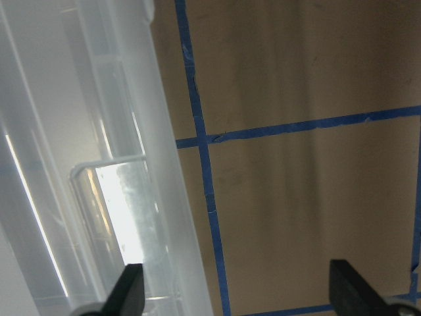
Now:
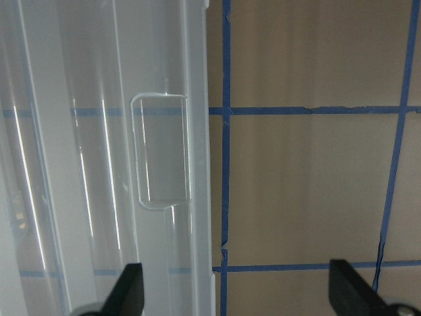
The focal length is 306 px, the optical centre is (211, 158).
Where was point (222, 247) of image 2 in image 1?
[411, 271]
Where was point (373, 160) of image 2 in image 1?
out of view
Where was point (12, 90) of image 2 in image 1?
[166, 117]
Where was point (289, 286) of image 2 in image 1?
out of view
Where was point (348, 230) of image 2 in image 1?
out of view
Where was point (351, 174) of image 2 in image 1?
out of view
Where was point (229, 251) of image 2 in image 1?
[419, 274]
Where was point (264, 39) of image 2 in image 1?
out of view
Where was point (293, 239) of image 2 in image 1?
out of view
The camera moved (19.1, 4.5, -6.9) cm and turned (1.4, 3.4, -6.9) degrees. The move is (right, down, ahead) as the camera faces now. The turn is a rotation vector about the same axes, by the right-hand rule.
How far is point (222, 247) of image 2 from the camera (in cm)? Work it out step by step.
In image 1: (411, 271)
Lens distortion: small
With the camera's turn undone = (411, 271) rotated by (-1.4, -3.4, 6.9) degrees = (373, 297)
Parallax in x = 373 - 222 = 151 px
Pixels from centre = 373 - 211 = 162 px
Depth = (focal length × move right - pixels from centre × move ahead) / parallax = (306 × 19.1 - 162 × (-6.9)) / 151 = (5844.6 - (-1117.8)) / 151 = 6962.4 / 151 = 46.1 cm
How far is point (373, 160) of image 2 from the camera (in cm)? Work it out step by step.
In image 1: out of view, so can't triangulate
Estimated depth ≈ 43.0 cm
